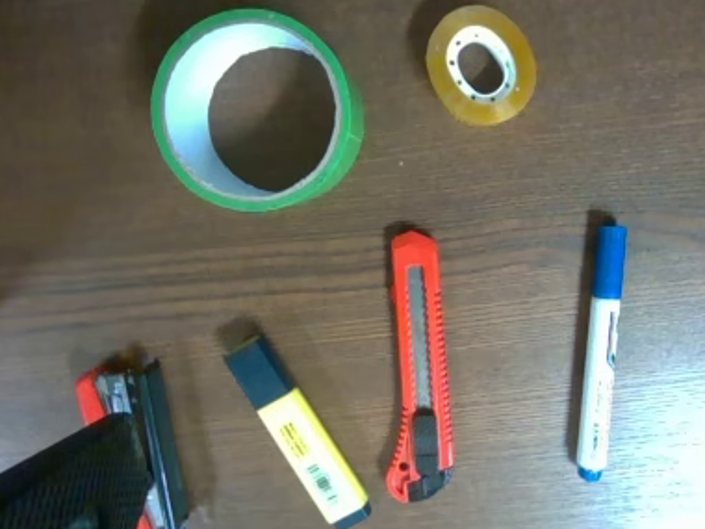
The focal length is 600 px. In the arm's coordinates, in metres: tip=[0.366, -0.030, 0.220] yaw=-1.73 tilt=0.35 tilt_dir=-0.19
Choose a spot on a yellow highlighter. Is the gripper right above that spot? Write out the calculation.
Yellow highlighter: at (316, 459)
Where the gripper would land: (433, 258)
Gap right in the picture ~ -0.062 m
Gap up in the picture ~ -0.108 m
Picture right, in the arm's axes = (cos(yaw), sin(yaw)) = (cos(-1.73), sin(-1.73)) = (-0.159, -0.987)
Picture up, in the arm's axes = (-sin(yaw), cos(yaw)) = (0.987, -0.159)
Move = gap right * picture right + gap up * picture up = -0.062 * (-0.159, -0.987) + (-0.108) * (0.987, -0.159) = (-0.097, 0.078) m
New position = tip + move = (0.366, -0.030) + (-0.097, 0.078) = (0.269, 0.048) m
Length of the move = sqrt((-0.097)**2 + 0.078**2) = 0.124 m
Lined up (within 0.02 m)? 0.124 >= 0.02, so no
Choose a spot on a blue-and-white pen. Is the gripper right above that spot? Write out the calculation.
Blue-and-white pen: at (613, 234)
Where the gripper would land: (433, 258)
Gap right in the picture ~ 0.092 m
Gap up in the picture ~ 0.014 m
Picture right, in the arm's axes = (cos(yaw), sin(yaw)) = (cos(-1.73), sin(-1.73)) = (-0.159, -0.987)
Picture up, in the arm's axes = (-sin(yaw), cos(yaw)) = (0.987, -0.159)
Move = gap right * picture right + gap up * picture up = 0.092 * (-0.159, -0.987) + 0.014 * (0.987, -0.159) = (-0.001, -0.093) m
New position = tip + move = (0.366, -0.030) + (-0.001, -0.093) = (0.365, -0.123) m
Length of the move = sqrt((-0.001)**2 + (-0.093)**2) = 0.093 m
Lined up (within 0.02 m)? 0.093 >= 0.02, so no
